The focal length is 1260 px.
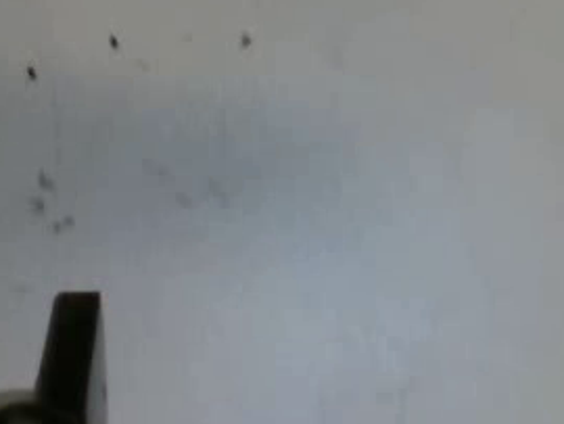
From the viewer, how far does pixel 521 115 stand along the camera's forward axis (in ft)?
1.15

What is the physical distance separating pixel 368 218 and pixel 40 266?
8.6 cm

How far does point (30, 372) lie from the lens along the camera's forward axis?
313mm

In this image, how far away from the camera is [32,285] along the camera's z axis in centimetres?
31.7

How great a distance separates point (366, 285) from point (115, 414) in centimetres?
7.2

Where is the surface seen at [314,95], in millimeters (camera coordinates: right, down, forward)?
(9, -31, 341)

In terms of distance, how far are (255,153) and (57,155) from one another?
2.06 inches

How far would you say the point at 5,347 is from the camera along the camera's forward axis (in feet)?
1.03

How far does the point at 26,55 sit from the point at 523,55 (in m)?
0.14

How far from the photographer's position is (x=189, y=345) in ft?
1.05

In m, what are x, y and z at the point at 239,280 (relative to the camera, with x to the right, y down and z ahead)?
(-0.011, 0.018, 0.326)

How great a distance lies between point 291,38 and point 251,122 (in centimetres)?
2.7

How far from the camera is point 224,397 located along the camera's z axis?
0.32 m

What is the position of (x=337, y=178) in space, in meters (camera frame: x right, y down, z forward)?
(0.015, -0.009, 0.337)

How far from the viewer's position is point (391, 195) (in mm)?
338

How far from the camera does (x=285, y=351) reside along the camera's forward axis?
0.32m

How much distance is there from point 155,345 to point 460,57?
115 millimetres

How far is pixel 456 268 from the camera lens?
33.6cm
